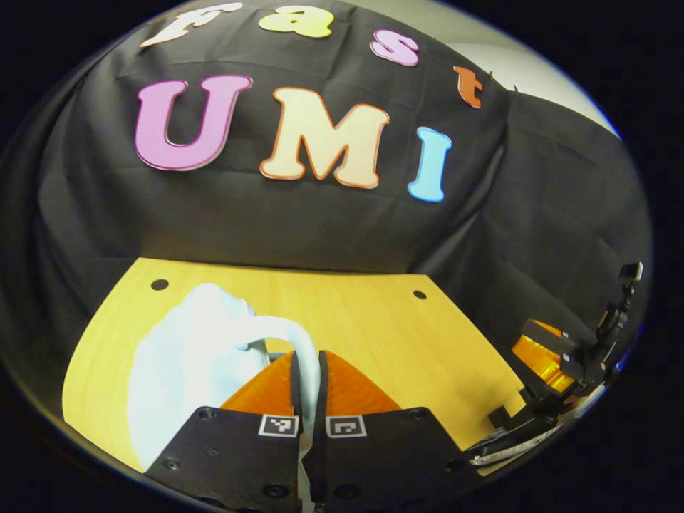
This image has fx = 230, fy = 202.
For this image, is the camera closer to point column 440, row 346 or not, when compared with point column 359, row 239? True or false?
true
What's the z-distance of point column 249, row 110 from the camera?
about 38.9 centimetres
i need the depth for point column 387, row 291
about 69.4 centimetres
Point column 245, row 179 nearer to the lens than point column 420, row 266? True or false?
true
Tell me how far into the scene point column 325, row 123 sits, measured from the camera.
about 46.0 centimetres
Please estimate how far point column 325, row 123 lies from point column 359, row 239.
about 37.9 centimetres
